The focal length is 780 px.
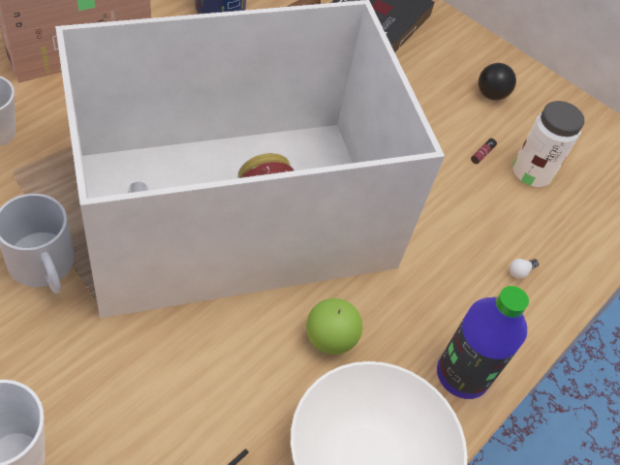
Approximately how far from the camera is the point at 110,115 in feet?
3.283

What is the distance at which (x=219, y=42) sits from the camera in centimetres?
95.2

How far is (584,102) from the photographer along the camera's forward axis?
1248mm

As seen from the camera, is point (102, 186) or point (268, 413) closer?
point (268, 413)

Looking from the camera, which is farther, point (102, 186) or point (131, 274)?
point (102, 186)

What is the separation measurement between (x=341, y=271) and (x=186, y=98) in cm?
30.4

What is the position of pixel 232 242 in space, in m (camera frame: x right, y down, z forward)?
(-0.086, 0.011, 0.858)

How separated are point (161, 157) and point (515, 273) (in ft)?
1.631

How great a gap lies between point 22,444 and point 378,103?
57.2cm

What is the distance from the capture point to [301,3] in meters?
1.260

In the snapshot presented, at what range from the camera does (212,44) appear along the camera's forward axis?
95.1 cm

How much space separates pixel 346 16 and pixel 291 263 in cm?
31.8

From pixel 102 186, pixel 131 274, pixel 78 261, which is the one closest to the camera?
pixel 131 274

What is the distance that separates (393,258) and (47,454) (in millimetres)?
467

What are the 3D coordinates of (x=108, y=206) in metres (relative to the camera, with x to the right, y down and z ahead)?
(-0.195, -0.025, 0.749)

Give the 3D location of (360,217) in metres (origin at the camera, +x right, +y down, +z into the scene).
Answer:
(0.058, -0.017, 0.888)

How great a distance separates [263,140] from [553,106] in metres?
0.397

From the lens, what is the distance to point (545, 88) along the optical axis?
49.42 inches

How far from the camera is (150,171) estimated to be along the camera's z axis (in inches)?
41.17

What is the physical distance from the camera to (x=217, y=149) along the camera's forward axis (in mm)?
1084

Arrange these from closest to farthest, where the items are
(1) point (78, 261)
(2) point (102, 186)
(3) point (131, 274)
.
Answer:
(3) point (131, 274), (1) point (78, 261), (2) point (102, 186)

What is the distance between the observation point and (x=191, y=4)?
4.152 feet
